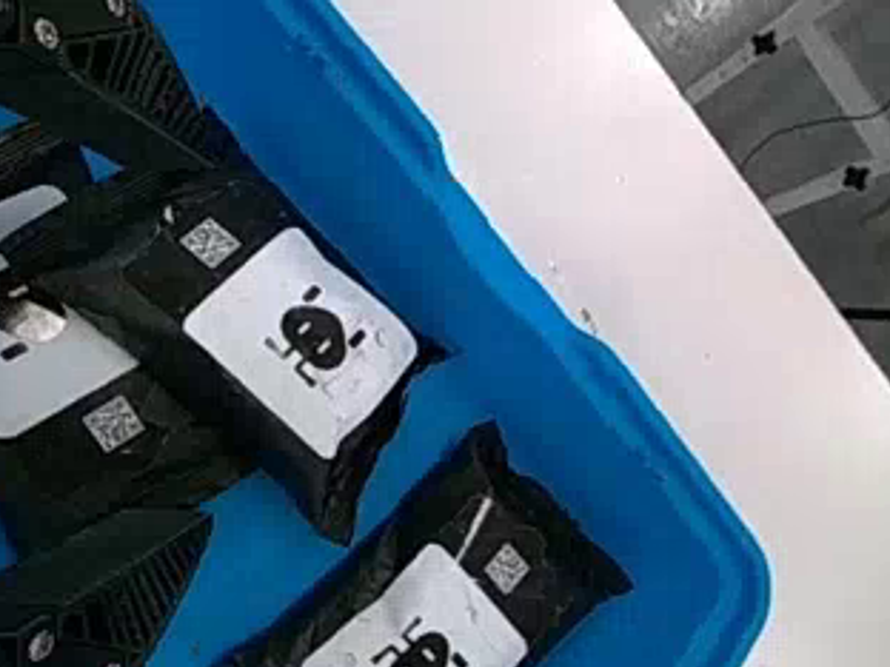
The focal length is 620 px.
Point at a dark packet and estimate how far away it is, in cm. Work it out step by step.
Position in the image: (181, 252)
Endpoints: (95, 188), (389, 437)
Apparent size = sqrt((389 - 95)**2 + (437 - 188)**2) = 385 px
Real size ~ 12.7 cm
Depth = focal length * real size / apparent size = 620 * 12.7 / 385 = 20.5 cm
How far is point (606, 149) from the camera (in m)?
0.319
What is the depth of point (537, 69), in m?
0.311
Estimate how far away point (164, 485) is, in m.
0.206
